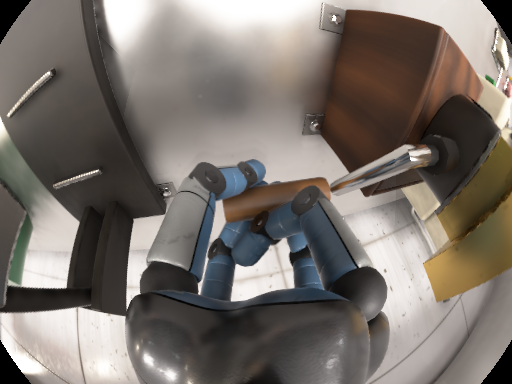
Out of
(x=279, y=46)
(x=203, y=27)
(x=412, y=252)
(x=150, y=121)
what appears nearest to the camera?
(x=203, y=27)

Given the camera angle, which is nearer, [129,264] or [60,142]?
[60,142]

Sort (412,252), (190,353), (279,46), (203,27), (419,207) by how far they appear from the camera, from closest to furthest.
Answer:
1. (190,353)
2. (203,27)
3. (279,46)
4. (419,207)
5. (412,252)

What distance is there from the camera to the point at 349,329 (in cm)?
2.1

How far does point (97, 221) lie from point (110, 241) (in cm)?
7.0

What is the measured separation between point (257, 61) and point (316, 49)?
5.7 cm

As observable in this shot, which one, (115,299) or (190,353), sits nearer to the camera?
(190,353)

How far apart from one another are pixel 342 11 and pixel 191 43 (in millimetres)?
134

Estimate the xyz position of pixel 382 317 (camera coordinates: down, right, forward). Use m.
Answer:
(0.042, 0.043, 0.039)

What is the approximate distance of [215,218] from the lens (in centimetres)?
29.5

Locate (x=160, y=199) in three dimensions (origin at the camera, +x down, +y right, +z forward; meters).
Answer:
(0.010, -0.128, 0.216)

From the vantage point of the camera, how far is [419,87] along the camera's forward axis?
0.198 ft

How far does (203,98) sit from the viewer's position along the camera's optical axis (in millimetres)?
141

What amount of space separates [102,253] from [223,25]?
24.6 centimetres

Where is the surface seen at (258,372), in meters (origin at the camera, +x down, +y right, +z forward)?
(0.029, 0.000, 0.018)

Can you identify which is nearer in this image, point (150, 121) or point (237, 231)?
point (237, 231)

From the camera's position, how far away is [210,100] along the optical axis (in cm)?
14.4

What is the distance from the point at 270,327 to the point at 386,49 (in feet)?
0.52

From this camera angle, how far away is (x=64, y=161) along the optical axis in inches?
4.51

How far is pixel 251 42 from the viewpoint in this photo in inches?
4.29

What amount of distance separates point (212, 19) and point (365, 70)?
0.12m

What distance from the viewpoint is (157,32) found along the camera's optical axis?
3.25 inches

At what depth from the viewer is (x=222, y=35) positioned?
0.10m
